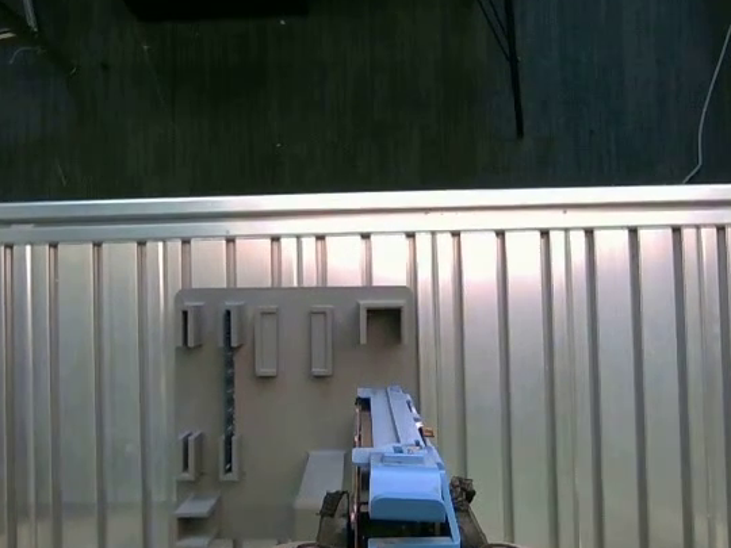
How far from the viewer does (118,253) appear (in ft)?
1.542

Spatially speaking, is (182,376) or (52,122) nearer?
(182,376)

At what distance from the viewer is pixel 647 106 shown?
132.9 centimetres

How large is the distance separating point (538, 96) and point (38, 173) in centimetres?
123.5

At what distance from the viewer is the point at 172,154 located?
4.267 ft

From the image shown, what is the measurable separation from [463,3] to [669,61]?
1.750 feet

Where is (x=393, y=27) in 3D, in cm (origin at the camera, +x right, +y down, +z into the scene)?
(6.8, -60.3, 132.5)

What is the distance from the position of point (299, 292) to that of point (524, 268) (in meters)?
0.199

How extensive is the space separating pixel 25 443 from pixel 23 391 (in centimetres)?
4.5

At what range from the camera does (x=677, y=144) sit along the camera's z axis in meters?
1.324

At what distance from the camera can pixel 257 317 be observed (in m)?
0.453

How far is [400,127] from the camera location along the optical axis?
4.292 feet

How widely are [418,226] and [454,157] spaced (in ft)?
2.886

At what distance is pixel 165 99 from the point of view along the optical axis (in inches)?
51.49

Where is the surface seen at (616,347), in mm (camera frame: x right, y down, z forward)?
(222, 65, 471)

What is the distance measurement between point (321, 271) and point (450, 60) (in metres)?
1.026

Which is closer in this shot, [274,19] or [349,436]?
[349,436]

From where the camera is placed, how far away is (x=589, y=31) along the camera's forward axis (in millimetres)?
1341

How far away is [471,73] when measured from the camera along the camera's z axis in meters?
1.321

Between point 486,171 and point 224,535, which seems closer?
point 224,535

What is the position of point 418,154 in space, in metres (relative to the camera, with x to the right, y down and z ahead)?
(0.129, -0.287, 1.305)
